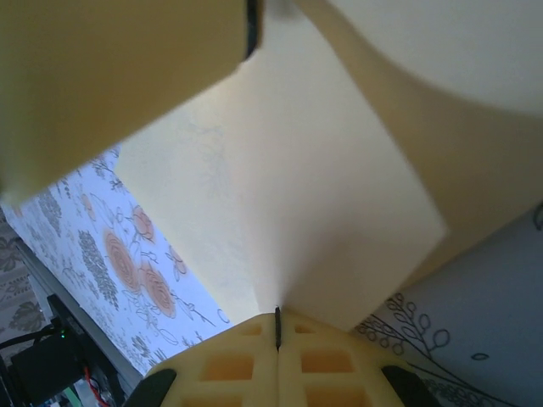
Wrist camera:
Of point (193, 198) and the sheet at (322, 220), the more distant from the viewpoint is point (193, 198).
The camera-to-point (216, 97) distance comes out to 0.085 m.
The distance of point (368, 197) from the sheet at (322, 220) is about 0.013 m.
